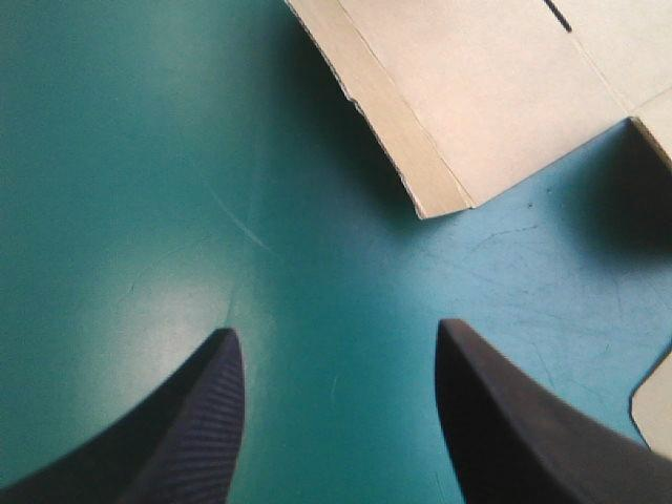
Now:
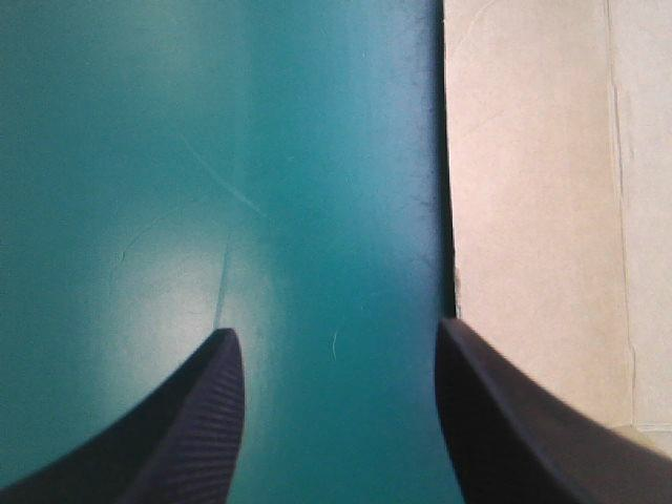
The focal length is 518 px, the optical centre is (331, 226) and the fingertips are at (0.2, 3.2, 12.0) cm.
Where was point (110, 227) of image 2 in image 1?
[120, 258]
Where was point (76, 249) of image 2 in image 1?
[84, 277]
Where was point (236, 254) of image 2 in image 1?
[244, 292]
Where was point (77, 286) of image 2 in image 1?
[82, 314]
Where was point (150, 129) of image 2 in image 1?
[168, 164]
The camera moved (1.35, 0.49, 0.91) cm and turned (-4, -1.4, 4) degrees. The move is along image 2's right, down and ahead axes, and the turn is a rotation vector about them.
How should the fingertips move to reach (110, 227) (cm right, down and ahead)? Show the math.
In image 1: (120, 258)
Lens distortion: small
With the camera's turn undone = (120, 258) rotated by (4, 1.4, -4) degrees = (137, 236)
Parallax in x = 137 - 110 = 27 px
Pixels from centre = 137 - 331 = -194 px
Depth = (focal length · move right - pixels from centre · move ahead) / parallax = (518 · 1.35 - (-194) · 0.91) / 27 = (699.3 - (-176.54)) / 27 = 875.84 / 27 = 32.4 cm
Right of the camera = (x - centre x) · depth / focal length = (110 - 331) · 32.4 / 518 = -13.8 cm
Down from the camera = (y - centre y) · depth / focal length = (227 - 226) · 32.4 / 518 = 0.1 cm
From the fingertips = (right, down, depth) - fingertips = (-13.8, 0.1, 32.4) - (0.2, 3.2, 12.0) = (-14.0, -3.1, 20.4) cm
Between the fingers? no
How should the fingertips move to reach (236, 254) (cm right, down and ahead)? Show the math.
In image 1: (244, 292)
Lens distortion: small
With the camera's turn undone = (244, 292) rotated by (4, 1.4, -4) degrees = (261, 261)
Parallax in x = 261 - 236 = 25 px
Pixels from centre = 261 - 331 = -70 px
Depth = (focal length · move right - pixels from centre · move ahead) / parallax = (518 · 1.35 - (-70) · 0.91) / 25 = (699.3 - (-63.7)) / 25 = 763 / 25 = 30.5 cm
Right of the camera = (x - centre x) · depth / focal length = (236 - 331) · 30.5 / 518 = -5.6 cm
Down from the camera = (y - centre y) · depth / focal length = (254 - 226) · 30.5 / 518 = 1.6 cm
From the fingertips = (right, down, depth) - fingertips = (-5.6, 1.6, 30.5) - (0.2, 3.2, 12.0) = (-5.8, -1.6, 18.5) cm
Between the fingers? no
